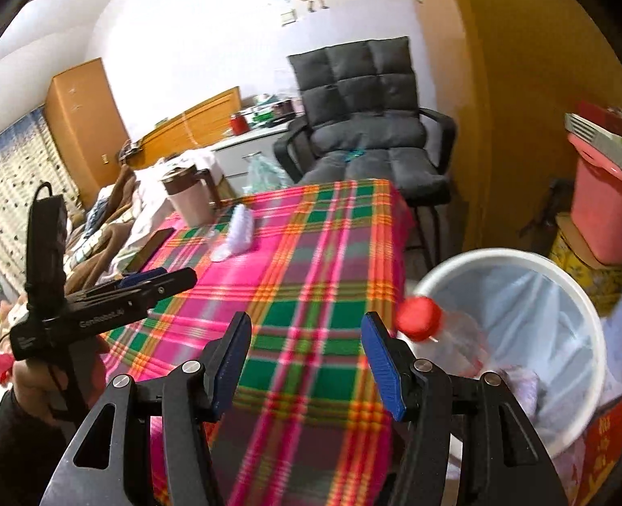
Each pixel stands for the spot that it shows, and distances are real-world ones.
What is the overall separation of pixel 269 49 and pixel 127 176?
46.68 inches

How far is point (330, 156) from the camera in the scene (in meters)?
0.784

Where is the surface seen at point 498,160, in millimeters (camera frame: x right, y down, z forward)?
(400, -196, 389)

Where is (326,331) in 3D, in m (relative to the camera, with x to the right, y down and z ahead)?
(0.016, 0.076, 0.234)

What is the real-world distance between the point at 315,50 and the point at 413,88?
347 millimetres

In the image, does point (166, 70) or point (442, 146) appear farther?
point (166, 70)

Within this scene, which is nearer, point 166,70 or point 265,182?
point 265,182

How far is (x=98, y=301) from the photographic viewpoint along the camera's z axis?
11.2 cm

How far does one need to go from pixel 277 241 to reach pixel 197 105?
1437 millimetres

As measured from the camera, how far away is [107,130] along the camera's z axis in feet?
4.854

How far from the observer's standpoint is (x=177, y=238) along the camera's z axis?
49.3 cm

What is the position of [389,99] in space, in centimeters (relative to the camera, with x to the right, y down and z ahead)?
(26.8, -51.5, 69.0)

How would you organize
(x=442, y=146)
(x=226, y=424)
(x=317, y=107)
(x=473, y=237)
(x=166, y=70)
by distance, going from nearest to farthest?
1. (x=226, y=424)
2. (x=473, y=237)
3. (x=442, y=146)
4. (x=317, y=107)
5. (x=166, y=70)

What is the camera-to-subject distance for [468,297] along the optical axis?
0.257 meters

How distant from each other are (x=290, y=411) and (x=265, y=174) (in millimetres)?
919

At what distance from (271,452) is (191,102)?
1.838 metres

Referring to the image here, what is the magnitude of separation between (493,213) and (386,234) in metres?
0.371

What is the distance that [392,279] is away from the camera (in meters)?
0.264

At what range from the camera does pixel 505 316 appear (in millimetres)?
240

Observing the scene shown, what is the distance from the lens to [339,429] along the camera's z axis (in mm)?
156

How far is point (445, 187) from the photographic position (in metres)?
0.553

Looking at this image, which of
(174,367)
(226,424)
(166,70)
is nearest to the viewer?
(226,424)

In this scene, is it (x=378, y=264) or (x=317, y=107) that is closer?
(x=378, y=264)
